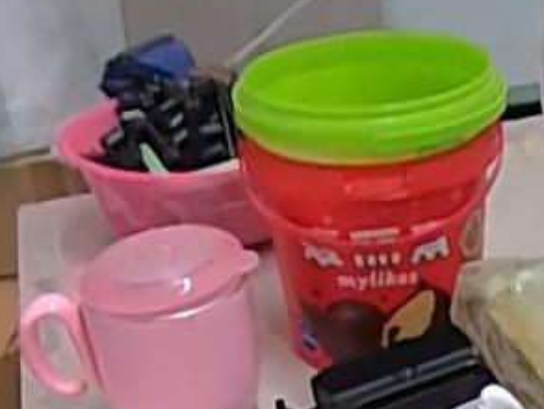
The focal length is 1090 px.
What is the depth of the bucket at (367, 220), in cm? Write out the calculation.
Edge pixels: (363, 31), (363, 356)
True size ≈ 18.0 cm
Apparent size = 356 - 31 = 325 px
Distance = focal length * true size / apparent size = 1090 * 18.0 / 325 = 60.4 cm
